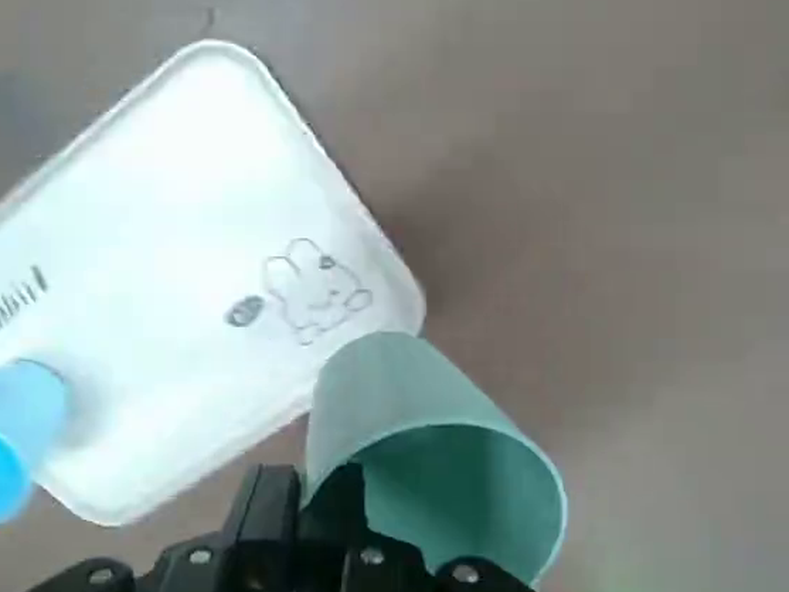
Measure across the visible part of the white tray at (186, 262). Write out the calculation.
True size ≈ 22.6 cm
Edge pixels: (45, 166), (247, 447)
Size in the image = √((247 − 45)² + (447 − 166)²) = 346 px
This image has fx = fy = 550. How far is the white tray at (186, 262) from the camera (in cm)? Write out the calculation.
Depth = focal length × true size ÷ size in the image = 550 × 22.6 ÷ 346 = 35.9 cm
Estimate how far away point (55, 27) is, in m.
0.295
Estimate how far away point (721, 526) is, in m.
0.456
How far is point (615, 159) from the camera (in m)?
0.333
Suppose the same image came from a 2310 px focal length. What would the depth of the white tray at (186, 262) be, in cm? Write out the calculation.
Depth = focal length × true size ÷ size in the image = 2310 × 22.6 ÷ 346 = 150.9 cm
